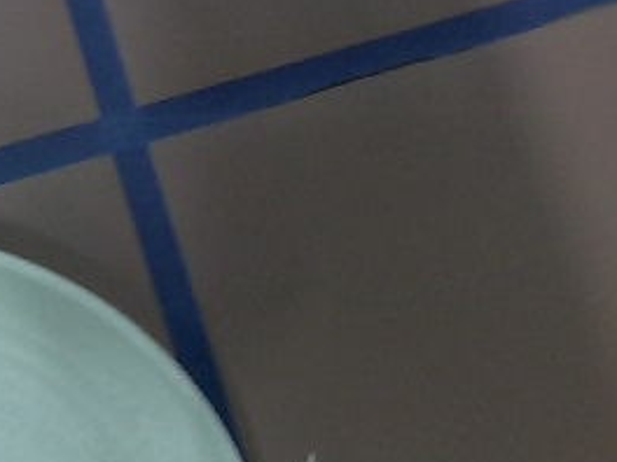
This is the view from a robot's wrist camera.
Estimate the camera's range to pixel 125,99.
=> roughly 0.286 metres
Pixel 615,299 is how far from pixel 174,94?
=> roughly 0.136 metres
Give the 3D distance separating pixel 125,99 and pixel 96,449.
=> roughly 0.093 metres
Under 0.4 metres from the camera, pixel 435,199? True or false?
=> true
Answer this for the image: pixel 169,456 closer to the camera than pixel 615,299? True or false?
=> true
